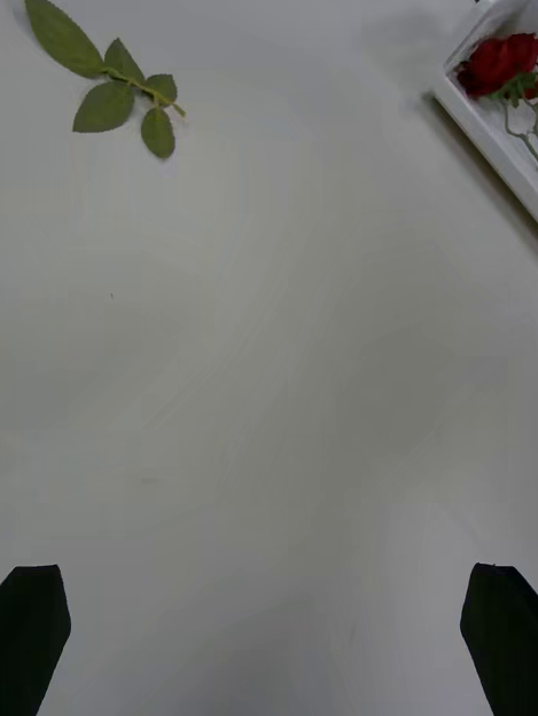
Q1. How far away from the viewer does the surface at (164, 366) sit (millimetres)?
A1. 307 millimetres

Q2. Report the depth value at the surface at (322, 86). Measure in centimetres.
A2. 51.4 centimetres

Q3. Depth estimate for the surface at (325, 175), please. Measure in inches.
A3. 18.1 inches

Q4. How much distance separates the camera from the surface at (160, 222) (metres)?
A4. 0.344 metres

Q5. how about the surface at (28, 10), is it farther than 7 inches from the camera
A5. yes

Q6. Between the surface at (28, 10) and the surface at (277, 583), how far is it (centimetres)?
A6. 46.3 centimetres

